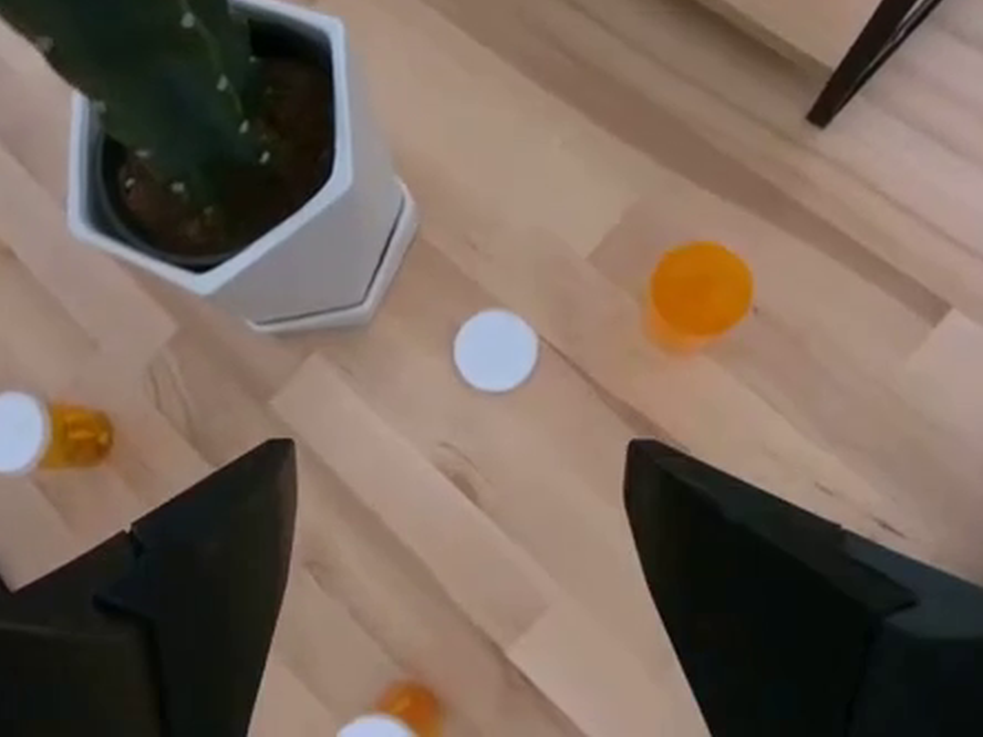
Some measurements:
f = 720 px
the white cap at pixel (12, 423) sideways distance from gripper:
8.8 in left.
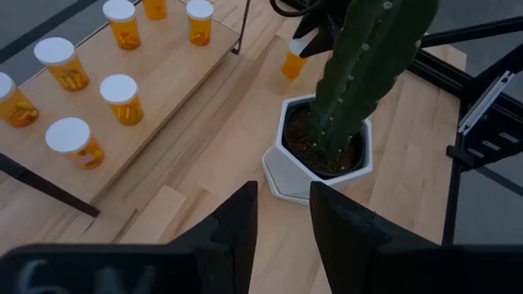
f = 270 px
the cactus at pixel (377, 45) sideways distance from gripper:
3.1 in right.
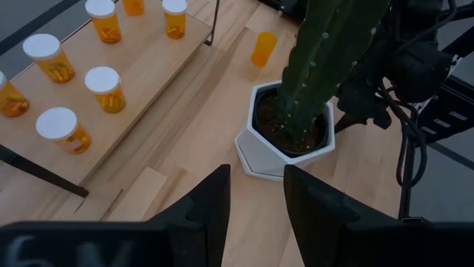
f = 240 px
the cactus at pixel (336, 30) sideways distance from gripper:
2.8 in right.
